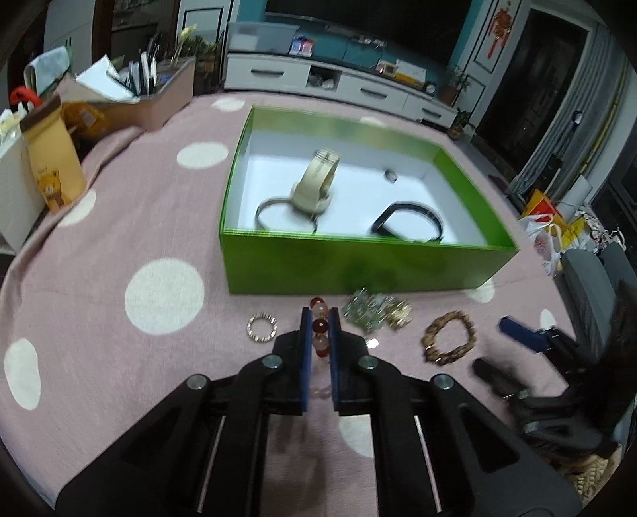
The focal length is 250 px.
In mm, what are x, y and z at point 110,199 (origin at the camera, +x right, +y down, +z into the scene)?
(-242, -62, 204)

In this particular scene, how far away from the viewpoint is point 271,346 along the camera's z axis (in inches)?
6.46

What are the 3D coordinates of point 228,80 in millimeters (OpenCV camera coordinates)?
(-643, -1227, 1345)

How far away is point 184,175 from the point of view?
252 mm

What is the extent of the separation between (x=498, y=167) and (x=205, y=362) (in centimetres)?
296.4

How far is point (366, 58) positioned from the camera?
62.50 inches

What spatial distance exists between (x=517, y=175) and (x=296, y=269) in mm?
2732

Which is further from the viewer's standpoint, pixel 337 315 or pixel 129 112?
pixel 129 112

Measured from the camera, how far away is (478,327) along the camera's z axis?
0.214 meters

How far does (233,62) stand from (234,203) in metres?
1.734

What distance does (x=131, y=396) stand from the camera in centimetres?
11.0

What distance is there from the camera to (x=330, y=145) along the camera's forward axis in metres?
0.301

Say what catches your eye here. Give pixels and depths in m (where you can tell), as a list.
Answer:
- thin dark bangle [275,211]
- small gold beaded ring bracelet [262,327]
- black band [410,223]
- cream watch [317,183]: 0.210 m

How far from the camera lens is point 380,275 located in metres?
0.182

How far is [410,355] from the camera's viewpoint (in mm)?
182

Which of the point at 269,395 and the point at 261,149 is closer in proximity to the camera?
the point at 269,395

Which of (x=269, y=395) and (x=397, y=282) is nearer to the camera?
(x=269, y=395)

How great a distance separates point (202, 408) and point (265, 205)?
20.8 centimetres
